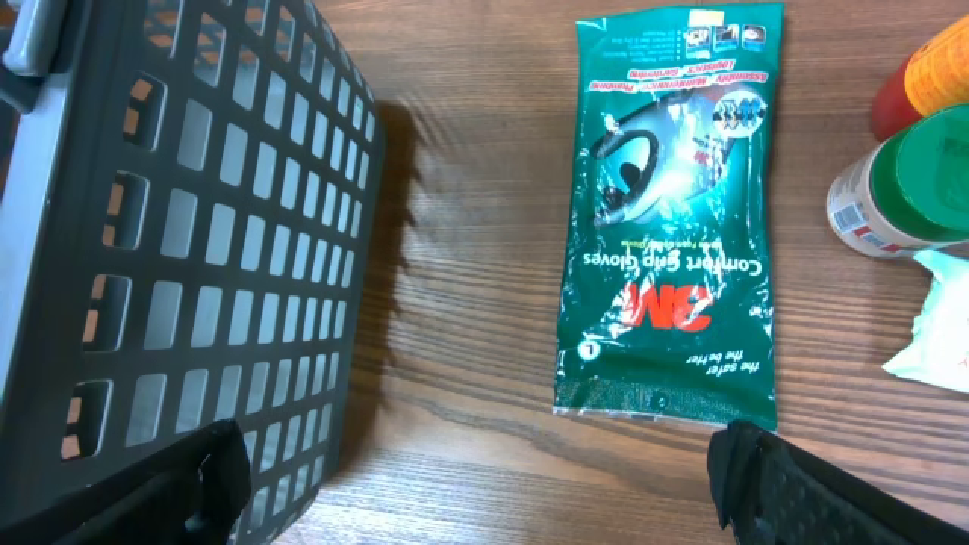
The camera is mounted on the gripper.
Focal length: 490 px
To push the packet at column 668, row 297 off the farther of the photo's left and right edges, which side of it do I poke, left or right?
right
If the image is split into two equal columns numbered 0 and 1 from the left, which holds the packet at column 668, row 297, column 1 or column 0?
column 1
